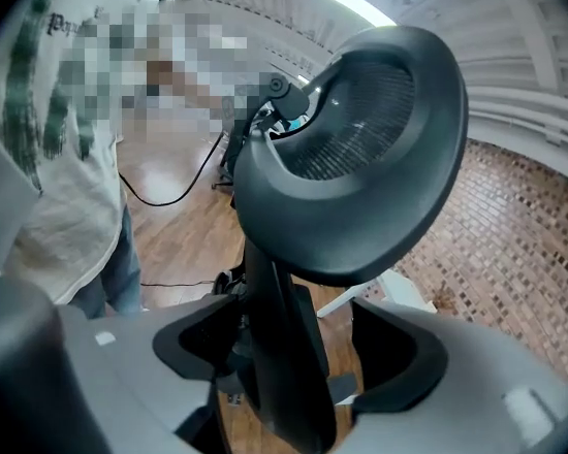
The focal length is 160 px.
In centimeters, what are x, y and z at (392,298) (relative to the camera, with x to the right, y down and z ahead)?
(65.2, 44.6, 77.6)

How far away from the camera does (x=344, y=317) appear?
1532mm

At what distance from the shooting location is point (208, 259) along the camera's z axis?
48.33 inches

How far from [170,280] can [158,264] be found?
0.490ft

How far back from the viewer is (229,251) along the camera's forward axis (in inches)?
55.75

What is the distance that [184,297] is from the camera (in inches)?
35.92

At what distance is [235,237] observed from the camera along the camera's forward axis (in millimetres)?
1588

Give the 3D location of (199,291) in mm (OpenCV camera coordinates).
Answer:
(-597, 457, 1004)

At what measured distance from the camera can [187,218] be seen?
1392 mm

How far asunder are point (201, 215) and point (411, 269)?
2.183 metres

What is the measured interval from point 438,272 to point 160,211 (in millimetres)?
2544

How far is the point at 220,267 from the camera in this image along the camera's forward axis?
4.061 ft

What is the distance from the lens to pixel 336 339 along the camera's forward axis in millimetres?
1271

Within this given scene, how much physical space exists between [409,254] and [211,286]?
1842mm

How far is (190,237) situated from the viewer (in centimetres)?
126.6

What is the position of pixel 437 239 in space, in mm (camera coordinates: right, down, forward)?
(1420, 139, 1070)
